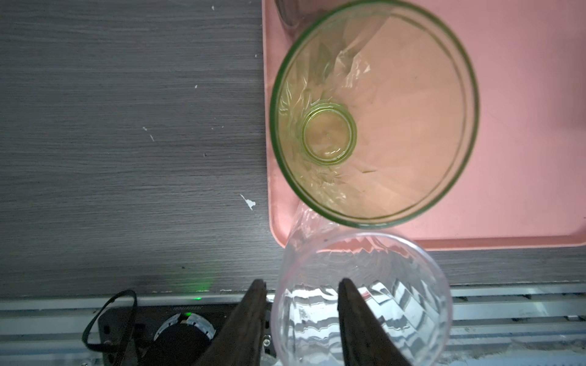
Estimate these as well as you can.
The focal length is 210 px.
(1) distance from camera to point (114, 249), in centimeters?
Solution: 23.0 centimeters
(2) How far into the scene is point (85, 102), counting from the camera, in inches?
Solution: 8.2 inches
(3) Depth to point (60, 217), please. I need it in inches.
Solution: 8.8 inches
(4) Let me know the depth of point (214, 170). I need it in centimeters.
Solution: 22.2 centimeters
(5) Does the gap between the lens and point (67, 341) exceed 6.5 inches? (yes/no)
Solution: Yes
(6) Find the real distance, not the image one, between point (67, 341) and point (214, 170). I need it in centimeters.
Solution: 25.8 centimeters
